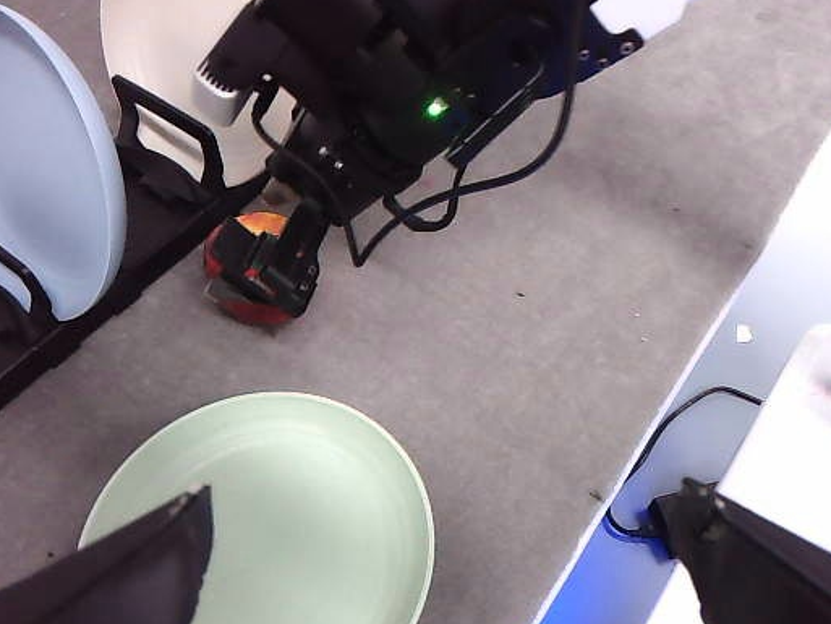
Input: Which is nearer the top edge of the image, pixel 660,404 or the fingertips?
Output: pixel 660,404
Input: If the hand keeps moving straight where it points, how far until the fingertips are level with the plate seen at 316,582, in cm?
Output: 24.5
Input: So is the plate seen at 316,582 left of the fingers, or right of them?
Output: left
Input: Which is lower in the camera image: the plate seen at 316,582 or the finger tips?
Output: the plate seen at 316,582
